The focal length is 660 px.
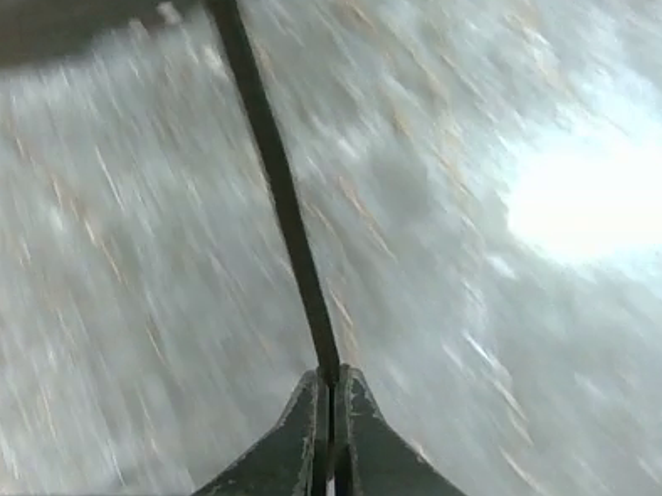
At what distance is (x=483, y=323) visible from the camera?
15.8 cm

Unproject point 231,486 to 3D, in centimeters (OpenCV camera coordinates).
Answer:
(-1.3, 3.0, 8.1)

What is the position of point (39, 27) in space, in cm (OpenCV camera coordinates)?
(-5.8, -4.4, 13.6)

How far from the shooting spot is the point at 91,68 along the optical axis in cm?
15.7

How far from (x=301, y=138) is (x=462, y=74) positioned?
0.038 meters

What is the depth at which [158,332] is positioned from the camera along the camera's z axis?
6.78 inches

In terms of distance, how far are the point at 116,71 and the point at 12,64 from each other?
0.077 ft

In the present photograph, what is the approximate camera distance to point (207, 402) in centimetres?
17.5

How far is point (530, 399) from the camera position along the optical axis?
0.161 meters

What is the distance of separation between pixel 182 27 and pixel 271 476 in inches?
4.18

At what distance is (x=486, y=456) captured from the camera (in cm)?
16.7

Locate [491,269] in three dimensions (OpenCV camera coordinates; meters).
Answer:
(0.038, 0.005, 0.154)

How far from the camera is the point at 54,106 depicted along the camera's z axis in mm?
161

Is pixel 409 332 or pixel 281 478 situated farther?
pixel 409 332

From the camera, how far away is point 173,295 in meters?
0.169

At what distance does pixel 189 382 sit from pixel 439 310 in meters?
0.069

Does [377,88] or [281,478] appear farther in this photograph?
[377,88]

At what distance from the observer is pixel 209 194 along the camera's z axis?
16.0 centimetres

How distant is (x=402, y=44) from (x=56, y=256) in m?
0.101

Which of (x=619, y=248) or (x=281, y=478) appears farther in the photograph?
(x=619, y=248)

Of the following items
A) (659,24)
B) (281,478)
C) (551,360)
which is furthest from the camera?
(551,360)

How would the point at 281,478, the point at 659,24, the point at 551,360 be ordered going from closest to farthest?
the point at 281,478
the point at 659,24
the point at 551,360

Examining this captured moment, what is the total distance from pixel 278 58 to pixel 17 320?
10.0 centimetres
